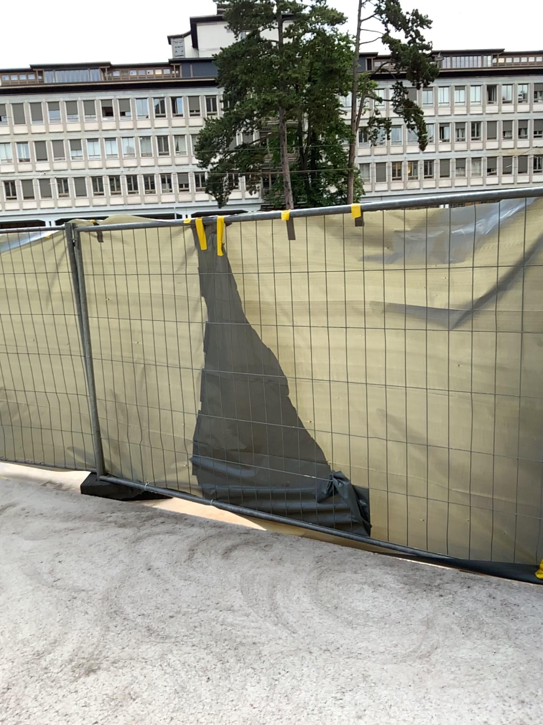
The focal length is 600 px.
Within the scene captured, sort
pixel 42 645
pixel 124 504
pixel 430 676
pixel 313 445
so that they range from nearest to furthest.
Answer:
pixel 430 676
pixel 42 645
pixel 313 445
pixel 124 504

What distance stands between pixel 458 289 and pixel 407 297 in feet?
0.92

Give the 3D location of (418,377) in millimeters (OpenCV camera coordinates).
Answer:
(766, 85, 3162)

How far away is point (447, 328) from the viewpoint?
295 centimetres

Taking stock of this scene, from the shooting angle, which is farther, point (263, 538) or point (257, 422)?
point (257, 422)

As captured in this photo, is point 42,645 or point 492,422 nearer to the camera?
point 42,645

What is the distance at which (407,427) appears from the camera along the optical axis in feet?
10.8

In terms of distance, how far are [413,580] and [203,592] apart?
3.20 feet

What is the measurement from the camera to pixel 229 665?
7.49ft

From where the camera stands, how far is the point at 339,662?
226 centimetres

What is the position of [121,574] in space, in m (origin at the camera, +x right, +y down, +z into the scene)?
(-0.76, 1.08, 3.04)

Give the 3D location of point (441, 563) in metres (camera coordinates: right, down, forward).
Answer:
(0.83, 1.00, 2.96)

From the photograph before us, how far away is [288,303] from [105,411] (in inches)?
74.3

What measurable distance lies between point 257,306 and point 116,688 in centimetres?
209

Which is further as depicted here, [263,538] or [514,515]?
[263,538]

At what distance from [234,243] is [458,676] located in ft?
7.89

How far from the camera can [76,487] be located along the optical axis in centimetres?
445

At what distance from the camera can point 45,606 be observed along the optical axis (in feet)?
9.20

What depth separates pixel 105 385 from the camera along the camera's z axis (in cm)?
456

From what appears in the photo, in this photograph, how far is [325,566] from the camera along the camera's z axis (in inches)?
117

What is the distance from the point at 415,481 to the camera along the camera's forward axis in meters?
3.30

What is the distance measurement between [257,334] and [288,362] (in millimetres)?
253

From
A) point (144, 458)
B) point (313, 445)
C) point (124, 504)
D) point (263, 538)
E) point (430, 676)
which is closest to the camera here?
point (430, 676)
